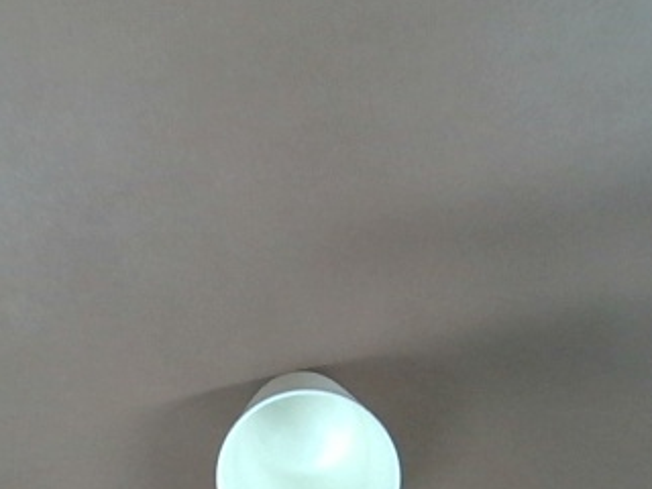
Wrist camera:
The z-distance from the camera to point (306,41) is 400 mm.
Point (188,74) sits 395 mm from the camera.
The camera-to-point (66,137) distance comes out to 391 mm.
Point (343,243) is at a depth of 408 mm.
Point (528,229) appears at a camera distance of 417 mm.
